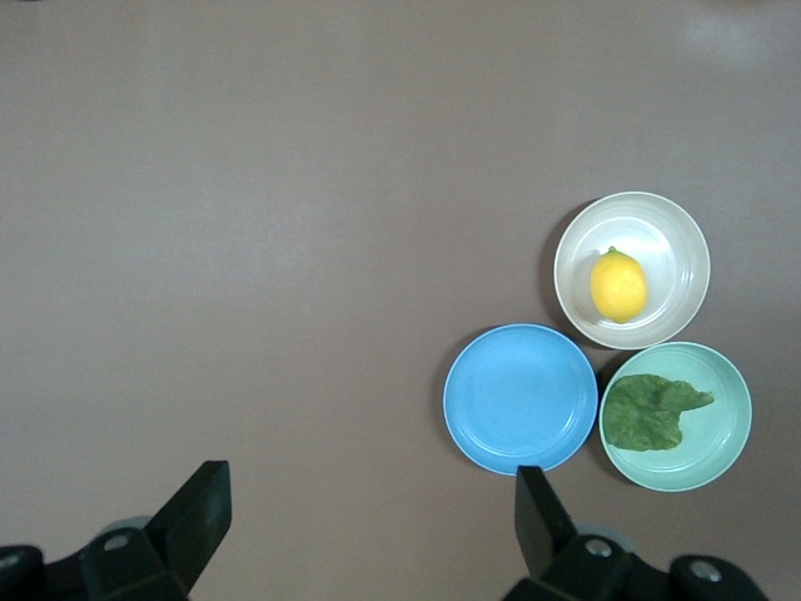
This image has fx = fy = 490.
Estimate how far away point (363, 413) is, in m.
0.641
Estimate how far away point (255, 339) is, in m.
0.633
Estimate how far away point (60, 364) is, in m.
0.634
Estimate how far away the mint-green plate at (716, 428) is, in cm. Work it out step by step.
Real span ~ 19.7 cm
Edges: (675, 342), (675, 491)
Apparent span = 491 - 342 = 149 px
Depth = focal length * real span / apparent span = 490 * 19.7 / 149 = 64.8 cm
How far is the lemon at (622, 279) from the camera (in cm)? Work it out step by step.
Real span ~ 7.6 cm
Edges: (602, 314), (635, 260)
Apparent span = sqrt((635 - 602)**2 + (314 - 260)**2) = 63 px
Depth = focal length * real span / apparent span = 490 * 7.6 / 63 = 59.1 cm
